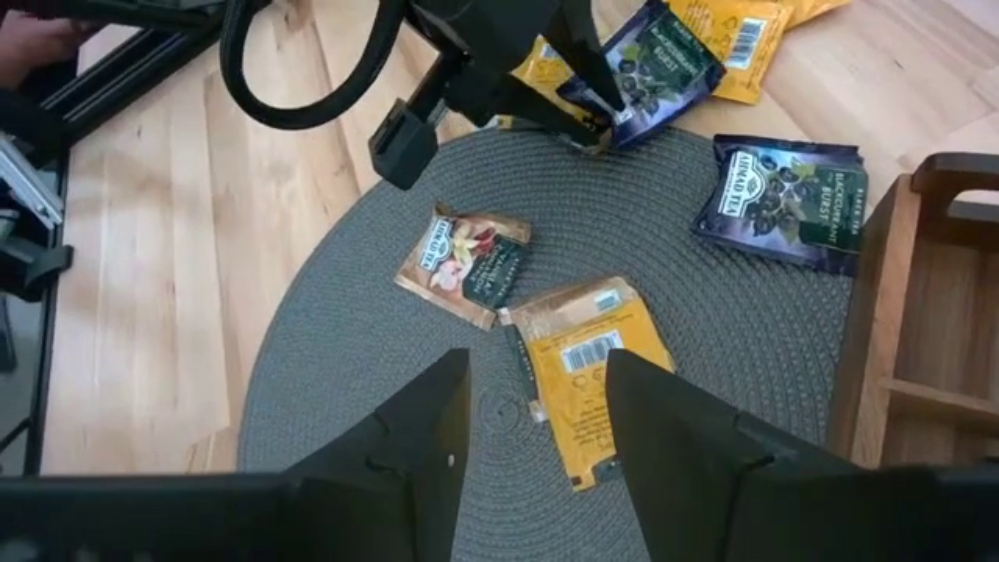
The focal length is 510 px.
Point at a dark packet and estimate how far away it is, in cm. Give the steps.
Position in the image: (782, 211)
Edge pixels: (773, 259), (791, 141)
Size in the image = sqrt((791 - 773)^2 + (259 - 141)^2) = 119 px
Actual size: about 6.1 cm
Distance from the camera = focal length * actual size / size in the image = 510 * 6.1 / 119 = 26.1 cm
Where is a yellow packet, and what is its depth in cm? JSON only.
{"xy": [737, 25], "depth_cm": 28.6}
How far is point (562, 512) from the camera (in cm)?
24.3
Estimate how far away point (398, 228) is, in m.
0.34
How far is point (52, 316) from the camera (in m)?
0.47
